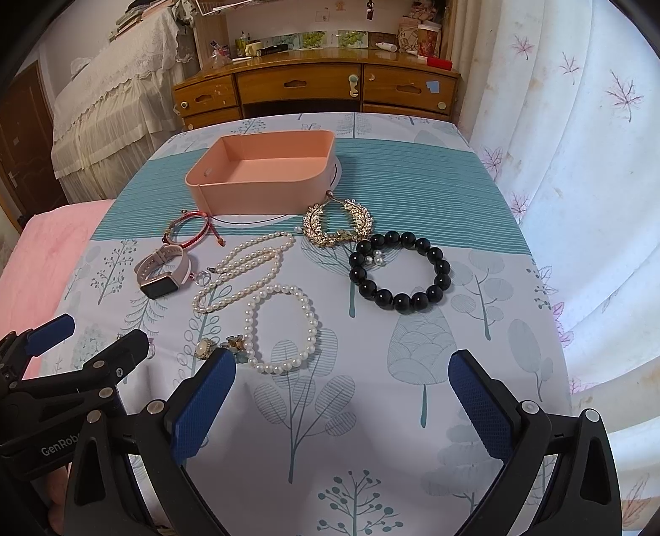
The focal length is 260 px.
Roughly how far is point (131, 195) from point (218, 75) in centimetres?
76.1

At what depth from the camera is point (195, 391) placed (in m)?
0.07

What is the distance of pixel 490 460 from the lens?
12.4 cm

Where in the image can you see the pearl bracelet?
[282, 329]

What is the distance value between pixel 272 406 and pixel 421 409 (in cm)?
11.0

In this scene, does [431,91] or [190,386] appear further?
[431,91]

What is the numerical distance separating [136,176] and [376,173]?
18.89 inches

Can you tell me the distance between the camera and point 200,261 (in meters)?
0.25

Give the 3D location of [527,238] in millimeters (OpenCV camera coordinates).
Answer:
(354, -59, 363)

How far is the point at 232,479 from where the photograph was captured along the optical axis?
0.433 feet

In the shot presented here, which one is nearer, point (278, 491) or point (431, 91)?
point (278, 491)

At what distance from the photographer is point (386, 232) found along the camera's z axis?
26.1 cm

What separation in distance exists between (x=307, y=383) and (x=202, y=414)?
0.11 meters

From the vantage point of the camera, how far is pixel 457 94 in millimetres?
696

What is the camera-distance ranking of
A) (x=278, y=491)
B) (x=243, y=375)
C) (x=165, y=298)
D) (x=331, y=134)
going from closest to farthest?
(x=278, y=491)
(x=243, y=375)
(x=165, y=298)
(x=331, y=134)

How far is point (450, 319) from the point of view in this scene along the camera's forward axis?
0.654 feet

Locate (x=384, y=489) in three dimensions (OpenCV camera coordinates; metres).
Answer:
(0.036, 0.152, 0.125)

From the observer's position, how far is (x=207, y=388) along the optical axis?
8.0 centimetres
